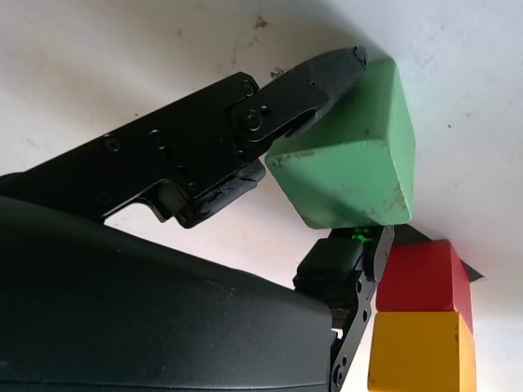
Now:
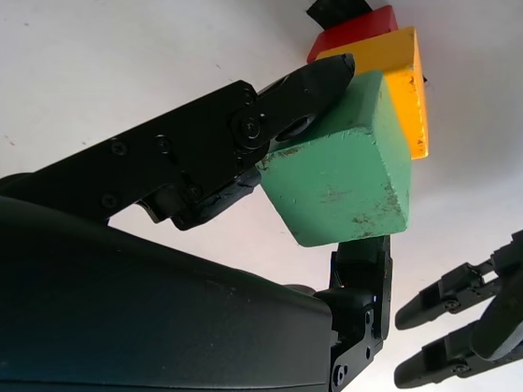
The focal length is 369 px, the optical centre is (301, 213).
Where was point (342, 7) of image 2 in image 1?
[402, 236]
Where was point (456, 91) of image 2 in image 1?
[516, 285]
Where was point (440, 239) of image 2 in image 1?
[500, 356]
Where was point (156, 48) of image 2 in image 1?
[225, 245]
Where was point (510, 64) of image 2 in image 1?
out of view
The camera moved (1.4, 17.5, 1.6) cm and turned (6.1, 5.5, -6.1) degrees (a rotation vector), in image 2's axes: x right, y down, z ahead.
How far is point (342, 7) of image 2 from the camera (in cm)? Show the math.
Same point in image 1: (402, 236)
Lens distortion: small
Corrected for the turn = (402, 236) rotated by (-6.1, -5.5, 6.1) degrees = (361, 284)
Shift in y = 284 − 7 = 277 px
Pixels from centre = 284 − 213 = 71 px
Depth = (focal length × move down − pixels from centre × move ahead) ÷ shift = (369 × 17.5 − 71 × 1.6) ÷ 277 = (6457.5 − 113.6) ÷ 277 = 6343.9 ÷ 277 = 22.9 cm
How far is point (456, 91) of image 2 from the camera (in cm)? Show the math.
Same point in image 1: (516, 285)
Lens distortion: small
Corrected for the turn = (516, 285) rotated by (-6.1, -5.5, 6.1) degrees = (466, 343)
Shift in y = 343 − 91 = 252 px
Pixels from centre = 343 − 213 = 130 px
Depth = (focal length × move down − pixels from centre × move ahead) ÷ shift = (369 × 17.5 − 130 × 1.6) ÷ 252 = (6457.5 − 208) ÷ 252 = 6249.5 ÷ 252 = 24.8 cm
